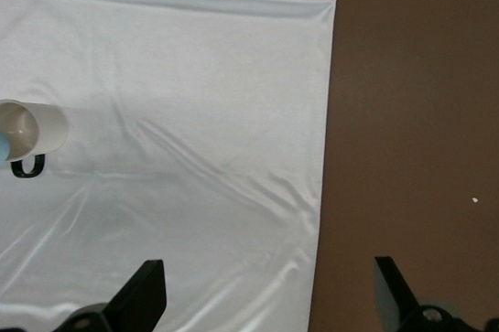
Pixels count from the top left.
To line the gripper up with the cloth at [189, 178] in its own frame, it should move 14.7 cm to the left and 5.2 cm down.
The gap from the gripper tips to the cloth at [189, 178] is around 40.6 cm.
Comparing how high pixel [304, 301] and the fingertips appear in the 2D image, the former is lower.
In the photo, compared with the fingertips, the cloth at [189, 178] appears higher.
